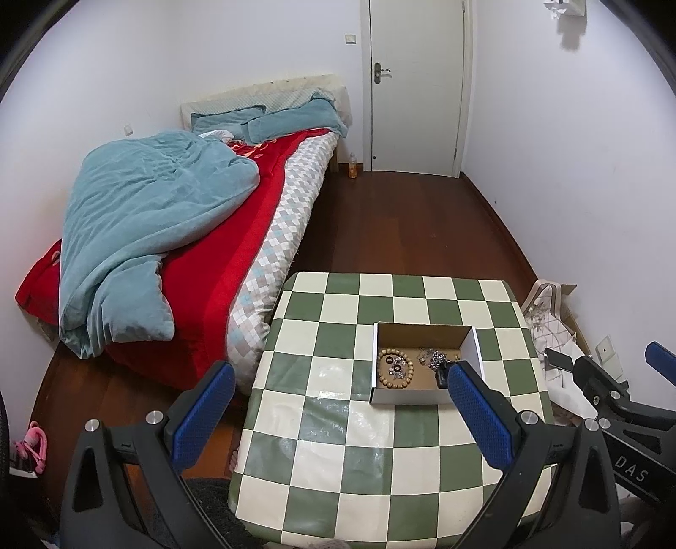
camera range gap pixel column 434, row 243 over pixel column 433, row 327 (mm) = 1026
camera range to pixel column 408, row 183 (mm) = 2077
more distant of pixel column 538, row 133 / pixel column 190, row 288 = pixel column 538, row 133
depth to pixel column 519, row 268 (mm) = 1289
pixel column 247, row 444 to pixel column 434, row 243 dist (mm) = 1413
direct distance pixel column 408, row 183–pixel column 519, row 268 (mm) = 1216
